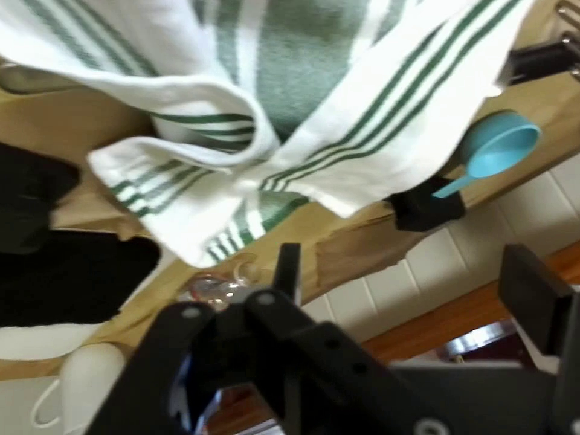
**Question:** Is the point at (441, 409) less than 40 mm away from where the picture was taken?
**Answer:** no

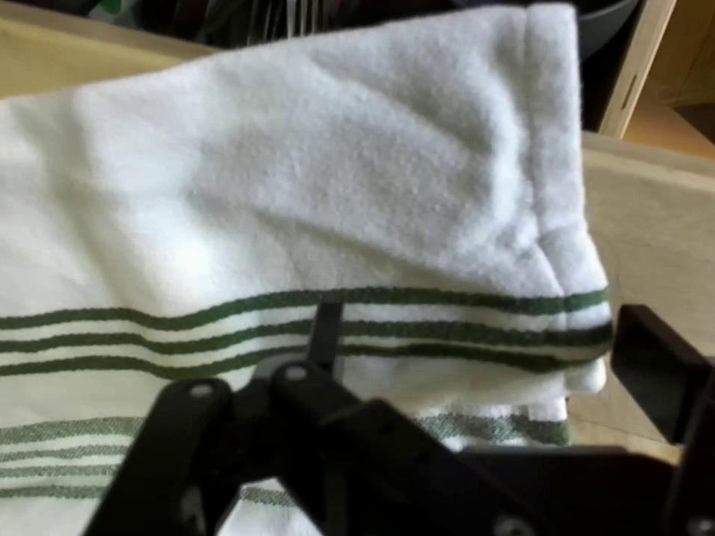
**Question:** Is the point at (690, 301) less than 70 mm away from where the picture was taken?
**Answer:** no

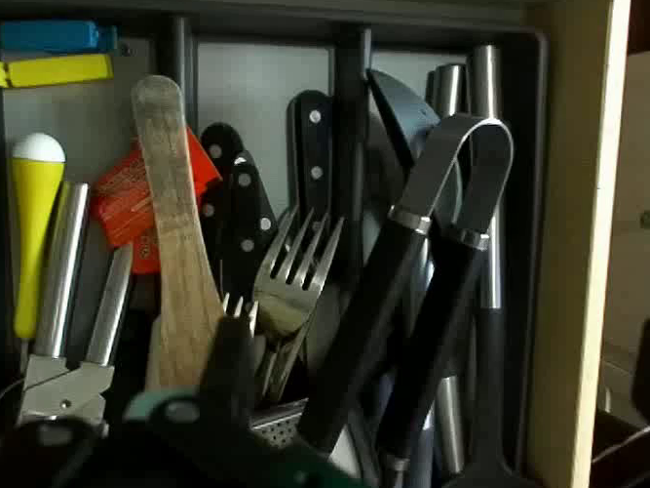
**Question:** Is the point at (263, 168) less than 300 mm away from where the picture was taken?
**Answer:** no

